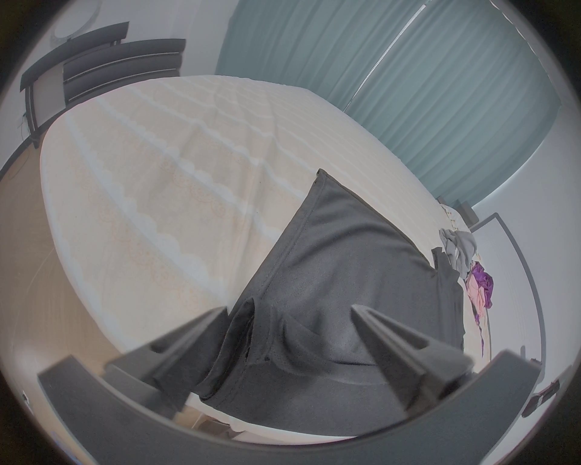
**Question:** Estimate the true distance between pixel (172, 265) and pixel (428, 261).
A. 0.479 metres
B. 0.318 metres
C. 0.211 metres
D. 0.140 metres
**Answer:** A

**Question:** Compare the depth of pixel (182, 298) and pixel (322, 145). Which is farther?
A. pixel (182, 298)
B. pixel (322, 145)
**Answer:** B

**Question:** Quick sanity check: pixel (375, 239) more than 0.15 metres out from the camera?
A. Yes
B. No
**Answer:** A

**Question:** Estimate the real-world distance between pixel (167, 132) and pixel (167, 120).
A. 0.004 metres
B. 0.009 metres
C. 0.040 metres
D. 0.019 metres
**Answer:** C

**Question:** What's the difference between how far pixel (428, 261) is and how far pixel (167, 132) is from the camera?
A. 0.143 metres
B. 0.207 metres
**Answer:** A

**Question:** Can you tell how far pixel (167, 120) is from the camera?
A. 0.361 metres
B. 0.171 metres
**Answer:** B

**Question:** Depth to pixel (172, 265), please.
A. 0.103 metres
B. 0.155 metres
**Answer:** A

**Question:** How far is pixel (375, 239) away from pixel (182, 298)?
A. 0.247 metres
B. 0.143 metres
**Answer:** A

